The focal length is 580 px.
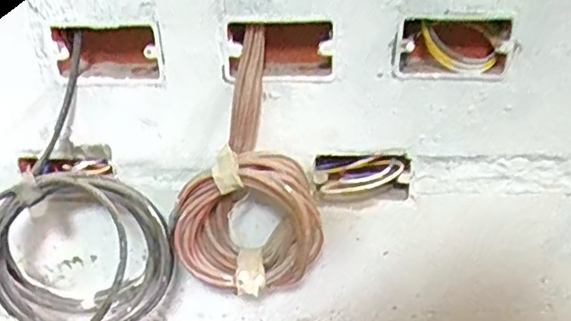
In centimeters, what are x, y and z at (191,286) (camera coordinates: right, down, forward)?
(-10.6, 14.2, 65.8)

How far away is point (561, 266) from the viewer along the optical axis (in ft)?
2.075

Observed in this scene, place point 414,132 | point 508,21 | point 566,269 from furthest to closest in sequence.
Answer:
1. point 566,269
2. point 414,132
3. point 508,21

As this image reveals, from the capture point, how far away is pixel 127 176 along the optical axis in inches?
23.55

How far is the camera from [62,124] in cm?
54.8

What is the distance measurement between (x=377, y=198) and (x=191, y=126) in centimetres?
20.4

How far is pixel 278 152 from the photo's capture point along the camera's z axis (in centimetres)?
57.4

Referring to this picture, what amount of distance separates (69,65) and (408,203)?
36.2 centimetres

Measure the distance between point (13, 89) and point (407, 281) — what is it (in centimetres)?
45.5

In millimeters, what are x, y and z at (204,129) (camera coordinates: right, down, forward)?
(-80, -31, 571)

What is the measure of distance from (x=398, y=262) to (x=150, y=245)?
263mm

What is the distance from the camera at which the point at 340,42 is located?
526mm

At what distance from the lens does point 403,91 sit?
544 millimetres

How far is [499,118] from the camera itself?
553 millimetres

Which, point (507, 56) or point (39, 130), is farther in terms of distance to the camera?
point (39, 130)

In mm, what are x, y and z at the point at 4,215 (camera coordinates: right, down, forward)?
(-260, 51, 540)

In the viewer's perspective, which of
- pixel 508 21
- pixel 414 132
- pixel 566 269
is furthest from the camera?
pixel 566 269

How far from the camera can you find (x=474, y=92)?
21.31 inches

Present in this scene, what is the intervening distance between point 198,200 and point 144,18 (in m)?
0.176

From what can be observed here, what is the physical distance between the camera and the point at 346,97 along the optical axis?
1.811 feet

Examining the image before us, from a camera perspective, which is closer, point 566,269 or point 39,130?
point 39,130

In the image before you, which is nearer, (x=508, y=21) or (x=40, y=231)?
(x=508, y=21)

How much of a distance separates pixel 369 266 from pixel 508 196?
0.163m
